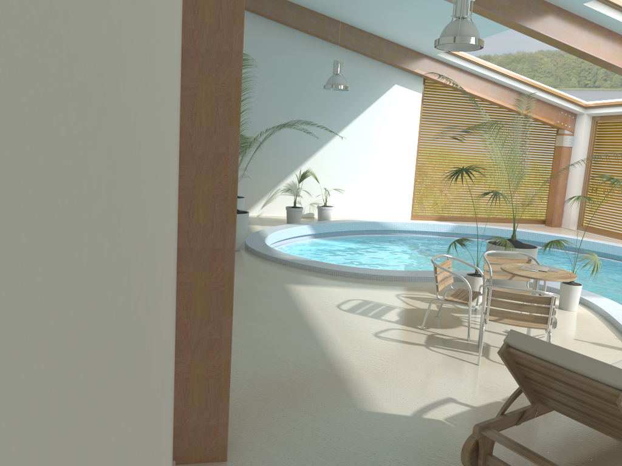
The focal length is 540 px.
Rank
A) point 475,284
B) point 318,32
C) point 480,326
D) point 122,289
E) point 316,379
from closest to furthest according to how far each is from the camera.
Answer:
point 122,289 < point 316,379 < point 480,326 < point 475,284 < point 318,32

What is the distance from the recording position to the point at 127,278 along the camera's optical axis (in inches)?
23.6

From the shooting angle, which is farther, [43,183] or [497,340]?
[497,340]

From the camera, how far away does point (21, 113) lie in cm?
21

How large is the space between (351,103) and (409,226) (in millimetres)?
3362

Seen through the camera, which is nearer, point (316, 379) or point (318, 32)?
point (316, 379)

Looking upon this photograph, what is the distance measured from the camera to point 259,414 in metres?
3.61

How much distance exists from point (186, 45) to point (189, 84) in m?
0.18

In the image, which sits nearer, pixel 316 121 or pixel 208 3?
pixel 208 3

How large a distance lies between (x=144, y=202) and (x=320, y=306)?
215 inches

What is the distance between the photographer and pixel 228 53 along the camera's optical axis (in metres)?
2.69

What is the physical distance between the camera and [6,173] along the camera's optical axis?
0.20m

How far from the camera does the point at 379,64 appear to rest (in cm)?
1331

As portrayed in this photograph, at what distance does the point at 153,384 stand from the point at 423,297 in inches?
235

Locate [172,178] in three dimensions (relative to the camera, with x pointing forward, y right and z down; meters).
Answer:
(1.90, -0.49, -0.19)

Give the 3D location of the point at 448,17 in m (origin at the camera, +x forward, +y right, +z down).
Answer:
(10.28, 2.63, -4.11)

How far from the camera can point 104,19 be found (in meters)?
0.40

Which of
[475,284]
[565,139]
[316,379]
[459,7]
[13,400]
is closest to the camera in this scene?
[13,400]

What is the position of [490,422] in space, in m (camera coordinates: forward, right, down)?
(3.03, 1.01, 1.06)

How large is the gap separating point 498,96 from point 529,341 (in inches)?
479

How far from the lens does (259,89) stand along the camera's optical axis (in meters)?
12.8

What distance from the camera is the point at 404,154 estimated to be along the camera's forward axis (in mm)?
13838

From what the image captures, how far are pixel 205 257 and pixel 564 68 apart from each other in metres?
19.4
